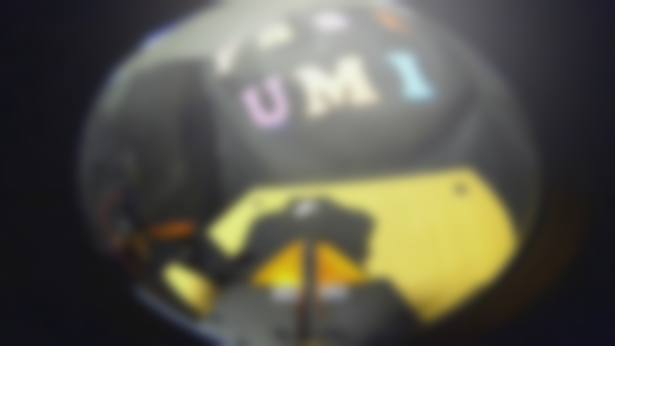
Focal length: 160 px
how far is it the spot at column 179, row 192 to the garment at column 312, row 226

Roughly 0.803 metres.

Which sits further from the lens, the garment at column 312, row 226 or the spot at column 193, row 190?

The spot at column 193, row 190.

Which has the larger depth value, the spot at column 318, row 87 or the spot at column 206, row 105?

The spot at column 206, row 105.

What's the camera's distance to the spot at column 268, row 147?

Roughly 0.905 metres.

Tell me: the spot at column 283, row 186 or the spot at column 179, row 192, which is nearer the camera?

The spot at column 179, row 192.

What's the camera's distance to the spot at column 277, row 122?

Roughly 0.798 metres.

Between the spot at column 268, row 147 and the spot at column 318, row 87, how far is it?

Roughly 0.484 metres.

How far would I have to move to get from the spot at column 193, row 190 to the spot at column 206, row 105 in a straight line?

Roughly 0.682 metres.

